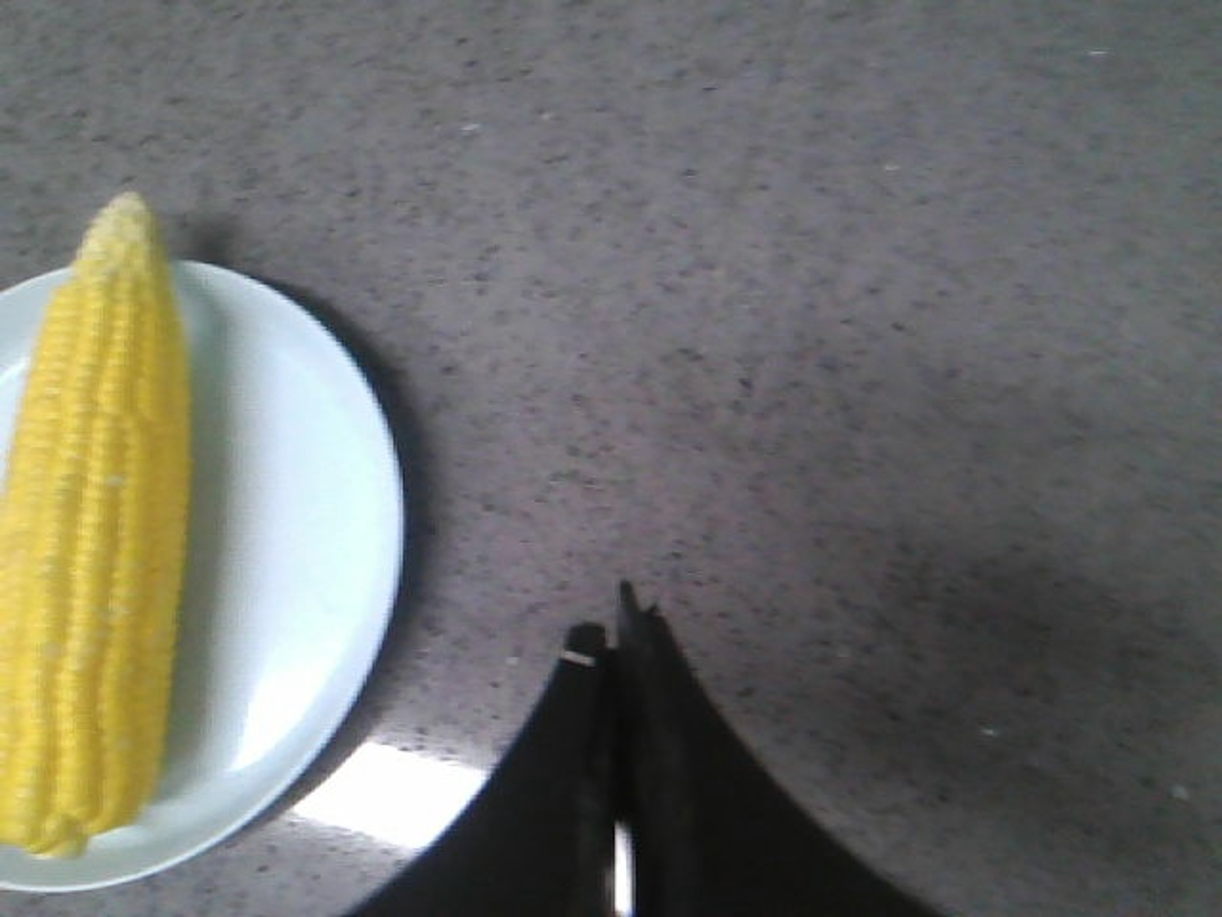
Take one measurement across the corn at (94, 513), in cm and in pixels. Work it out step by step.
True span ≈ 17.0 cm
Edge pixels: (94, 220), (94, 833)
Span in pixels = 833 − 220 = 613 px
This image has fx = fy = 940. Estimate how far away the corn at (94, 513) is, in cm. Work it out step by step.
Distance from the camera = focal length × true span / span in pixels = 940 × 17.0 / 613 = 26.1 cm
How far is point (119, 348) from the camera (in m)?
0.263
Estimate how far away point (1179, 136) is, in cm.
30.2
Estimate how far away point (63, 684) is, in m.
0.242
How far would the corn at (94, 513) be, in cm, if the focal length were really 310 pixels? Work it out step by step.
Distance from the camera = focal length × true span / span in pixels = 310 × 17.0 / 613 = 8.6 cm
